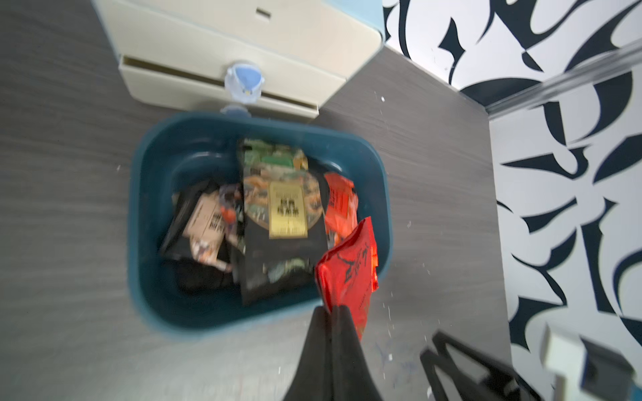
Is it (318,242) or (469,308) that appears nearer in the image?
(318,242)

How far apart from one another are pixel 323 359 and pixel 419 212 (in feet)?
1.254

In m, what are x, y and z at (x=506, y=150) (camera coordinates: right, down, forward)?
(0.503, -0.113, 0.623)

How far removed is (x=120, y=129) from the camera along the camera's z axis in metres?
0.204

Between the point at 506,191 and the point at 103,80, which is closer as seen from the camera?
the point at 103,80

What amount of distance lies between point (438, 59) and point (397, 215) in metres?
0.344

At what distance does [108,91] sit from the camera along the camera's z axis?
0.666ft

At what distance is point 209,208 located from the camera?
209 mm

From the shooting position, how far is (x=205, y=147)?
21.9cm

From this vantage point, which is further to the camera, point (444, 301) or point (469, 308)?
point (469, 308)

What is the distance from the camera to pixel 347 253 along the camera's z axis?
0.373 ft

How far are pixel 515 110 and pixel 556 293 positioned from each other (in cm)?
43.9

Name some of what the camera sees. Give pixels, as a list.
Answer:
- storage box [146,208]

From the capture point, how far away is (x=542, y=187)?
21.73 inches

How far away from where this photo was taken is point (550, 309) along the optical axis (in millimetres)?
518

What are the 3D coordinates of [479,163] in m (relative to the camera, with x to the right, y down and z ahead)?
(0.385, -0.072, 0.560)

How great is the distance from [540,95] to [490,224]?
1.086ft

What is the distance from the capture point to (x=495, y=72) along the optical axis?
0.519 m
